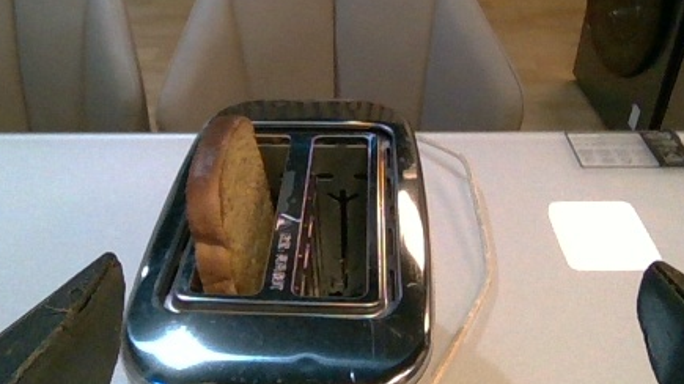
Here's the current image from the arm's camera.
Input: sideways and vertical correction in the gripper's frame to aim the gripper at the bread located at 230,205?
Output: Left by 6.0 cm, down by 12.5 cm
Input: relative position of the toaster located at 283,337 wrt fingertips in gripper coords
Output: Left by 2.9 cm, down by 14.7 cm, forward by 12.2 cm
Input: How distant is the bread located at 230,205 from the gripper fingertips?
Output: 23.6 cm
